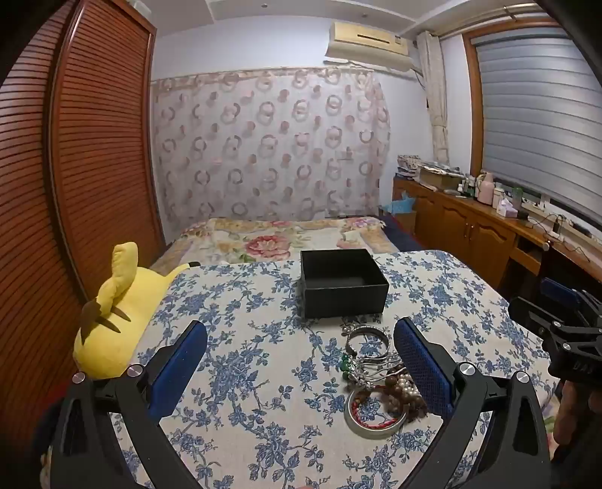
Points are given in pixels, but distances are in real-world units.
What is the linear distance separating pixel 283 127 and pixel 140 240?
157.1 cm

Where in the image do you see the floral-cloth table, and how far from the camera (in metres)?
[245,357], 0.279 metres

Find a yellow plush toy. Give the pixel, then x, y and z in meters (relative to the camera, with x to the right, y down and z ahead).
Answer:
(117, 319), at (-0.458, 0.159, 0.427)

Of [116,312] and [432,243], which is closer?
[116,312]

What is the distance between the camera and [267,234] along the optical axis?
4.564ft

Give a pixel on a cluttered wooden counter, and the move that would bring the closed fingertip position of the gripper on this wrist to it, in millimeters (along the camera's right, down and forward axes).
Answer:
(489,210), offset (1293, -344, 1040)

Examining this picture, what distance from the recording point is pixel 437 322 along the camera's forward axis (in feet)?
1.046

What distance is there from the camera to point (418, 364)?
0.257 ft

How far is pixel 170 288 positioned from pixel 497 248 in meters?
1.603

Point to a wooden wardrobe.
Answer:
(75,169)

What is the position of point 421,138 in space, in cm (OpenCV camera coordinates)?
(132.4, -128.8, 205.0)

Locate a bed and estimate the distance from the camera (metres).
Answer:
[282,237], 1.361 metres

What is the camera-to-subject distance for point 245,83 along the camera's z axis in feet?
5.392

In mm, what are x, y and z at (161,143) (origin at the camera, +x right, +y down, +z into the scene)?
(-1334, -1086, 1737)

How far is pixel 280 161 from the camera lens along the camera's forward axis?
6.656ft

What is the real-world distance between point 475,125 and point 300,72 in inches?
65.26

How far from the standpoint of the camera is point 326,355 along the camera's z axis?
0.928 ft

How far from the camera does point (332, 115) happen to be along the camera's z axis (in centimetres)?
188.2

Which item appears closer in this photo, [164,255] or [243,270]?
[243,270]

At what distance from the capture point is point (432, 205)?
5.513 feet

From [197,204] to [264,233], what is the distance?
1088 mm

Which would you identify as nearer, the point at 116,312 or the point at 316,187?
the point at 116,312
